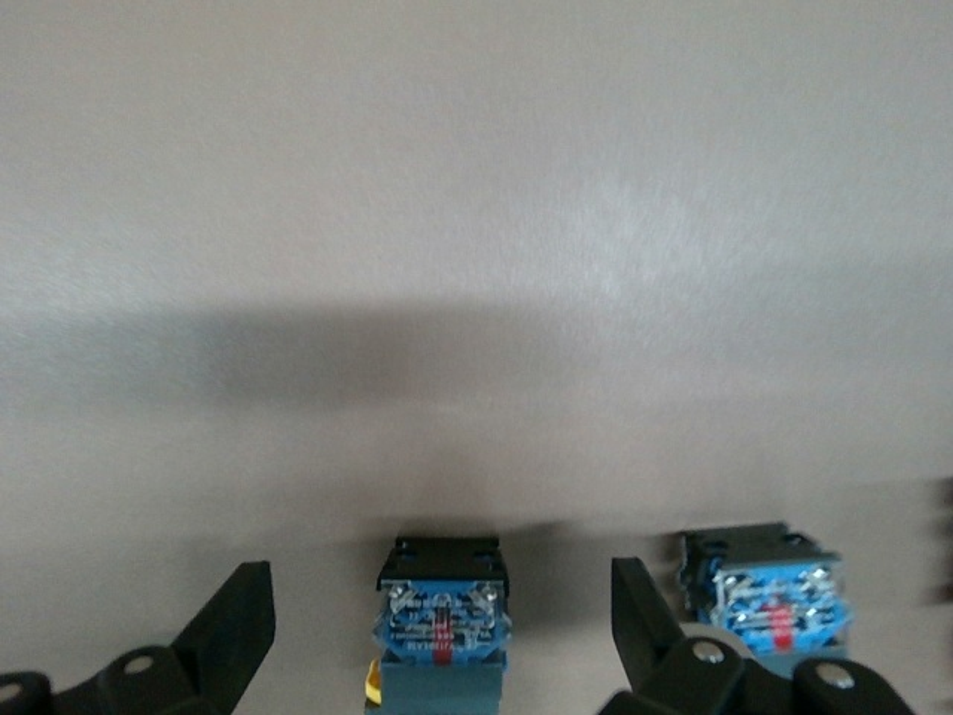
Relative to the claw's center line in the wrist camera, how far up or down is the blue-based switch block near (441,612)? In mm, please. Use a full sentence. Viewed through the wrist-mounted camera, the blue-based switch block near (441,612) is displaced vertically from the gripper's boresight by 4 millimeters down.
